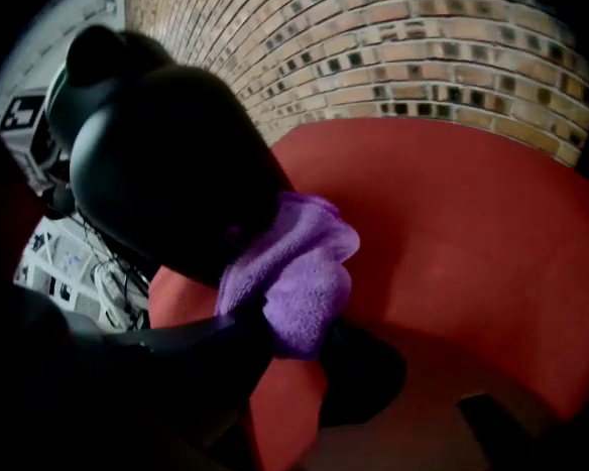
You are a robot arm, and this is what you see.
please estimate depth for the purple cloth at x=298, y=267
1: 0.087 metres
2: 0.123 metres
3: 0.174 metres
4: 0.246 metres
1
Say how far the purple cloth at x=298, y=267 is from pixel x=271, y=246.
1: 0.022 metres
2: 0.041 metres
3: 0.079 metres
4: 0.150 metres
1
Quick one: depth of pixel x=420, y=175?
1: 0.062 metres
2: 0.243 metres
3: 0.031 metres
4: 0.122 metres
4
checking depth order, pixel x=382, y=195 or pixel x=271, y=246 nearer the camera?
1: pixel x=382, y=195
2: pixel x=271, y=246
2
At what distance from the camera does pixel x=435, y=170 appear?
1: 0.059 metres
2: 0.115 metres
2
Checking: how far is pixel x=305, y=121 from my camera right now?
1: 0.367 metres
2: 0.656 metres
2
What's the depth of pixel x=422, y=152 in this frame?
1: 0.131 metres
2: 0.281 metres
1
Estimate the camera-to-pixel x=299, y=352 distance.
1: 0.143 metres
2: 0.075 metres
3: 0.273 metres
2
